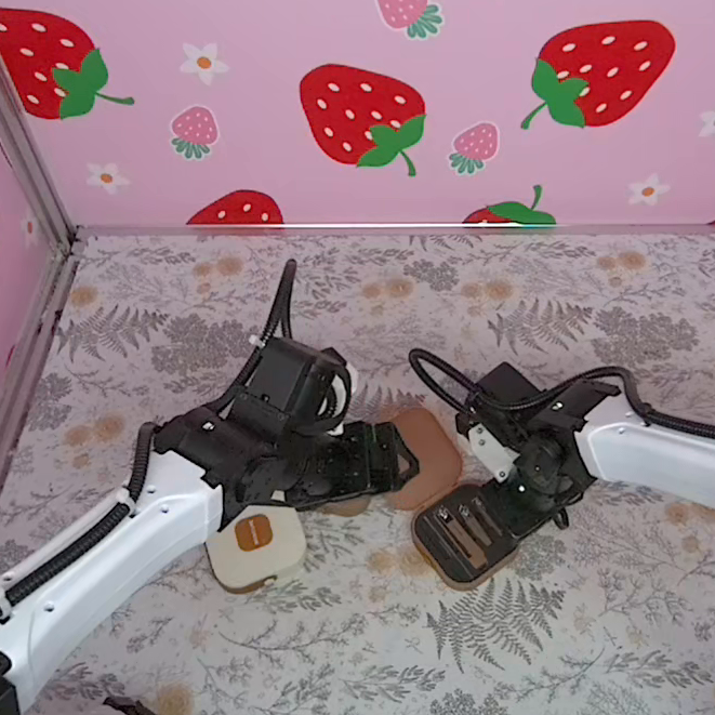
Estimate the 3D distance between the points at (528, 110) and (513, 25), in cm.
13.3
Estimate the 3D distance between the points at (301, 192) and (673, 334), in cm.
58.7
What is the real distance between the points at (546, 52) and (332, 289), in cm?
44.2
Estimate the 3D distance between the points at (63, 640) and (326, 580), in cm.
45.7
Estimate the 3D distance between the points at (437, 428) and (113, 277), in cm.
55.4
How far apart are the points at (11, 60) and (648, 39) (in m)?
0.83
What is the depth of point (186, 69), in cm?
105.5
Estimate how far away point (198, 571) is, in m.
0.90
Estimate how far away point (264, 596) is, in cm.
87.5
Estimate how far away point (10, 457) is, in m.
1.00
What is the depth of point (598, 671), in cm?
83.0
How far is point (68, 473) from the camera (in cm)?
97.7
